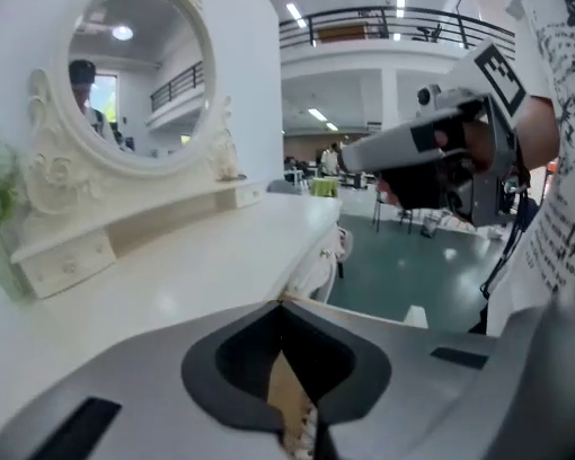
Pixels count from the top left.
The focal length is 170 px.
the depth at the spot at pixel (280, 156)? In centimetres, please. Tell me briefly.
Close to 113.6 cm.
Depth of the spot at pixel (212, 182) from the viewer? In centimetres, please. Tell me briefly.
Close to 57.1 cm.
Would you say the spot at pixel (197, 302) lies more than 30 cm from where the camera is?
No.
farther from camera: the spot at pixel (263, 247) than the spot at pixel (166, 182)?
No.
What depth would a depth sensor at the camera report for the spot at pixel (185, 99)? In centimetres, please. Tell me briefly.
Maybe 42.2 cm.
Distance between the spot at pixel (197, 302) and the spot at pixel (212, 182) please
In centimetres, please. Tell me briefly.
About 48.3 cm, straight-line.
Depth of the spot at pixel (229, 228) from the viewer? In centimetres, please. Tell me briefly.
42.2 cm or so.
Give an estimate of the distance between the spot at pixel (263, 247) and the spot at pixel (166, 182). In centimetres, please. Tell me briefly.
Roughly 35.2 cm.
